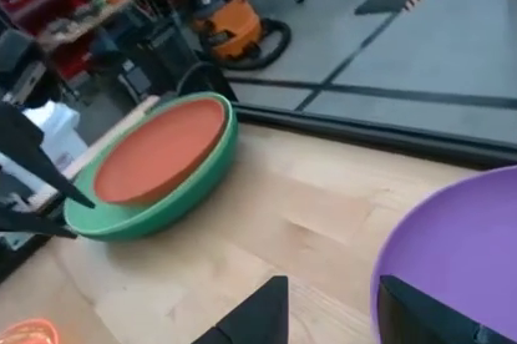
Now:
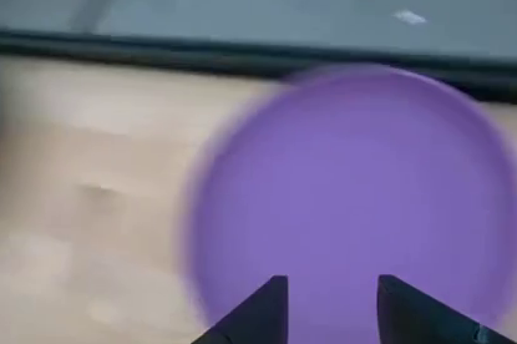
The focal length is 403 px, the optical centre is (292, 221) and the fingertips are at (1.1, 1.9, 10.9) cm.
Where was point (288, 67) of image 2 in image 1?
[494, 157]
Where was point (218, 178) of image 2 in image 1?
[411, 236]
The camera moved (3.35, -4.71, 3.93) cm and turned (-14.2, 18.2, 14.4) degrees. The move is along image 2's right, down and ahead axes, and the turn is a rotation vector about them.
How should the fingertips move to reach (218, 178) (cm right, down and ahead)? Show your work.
Match in image 1: (411, 236)
Lens distortion: small
With the camera's turn undone = (411, 236) rotated by (14.2, -18.2, -14.4) degrees = (269, 122)
Disparity in y = 122 − 178 = -56 px
Pixels from centre = 122 − 221 = -99 px
Depth = (focal length × move down − pixels from centre × move ahead) ÷ disparity = (403 × (-4.71) − (-99) × 3.93) ÷ (-56) = (-1898.13 − (-389.07)) ÷ (-56) = -1509.06 ÷ (-56) = 26.9 cm
Right of the camera = (x − centre x) × depth ÷ focal length = (218 − 292) × 26.9 ÷ 403 = -4.9 cm
Down from the camera = (y − centre y) × depth ÷ focal length = (178 − 221) × 26.9 ÷ 403 = -2.9 cm
From the fingertips = (right, down, depth) − fingertips = (-4.9, -2.9, 26.9) − (1.1, 1.9, 10.9) = (-6.0, -4.8, 16.0) cm
Between the fingers? no
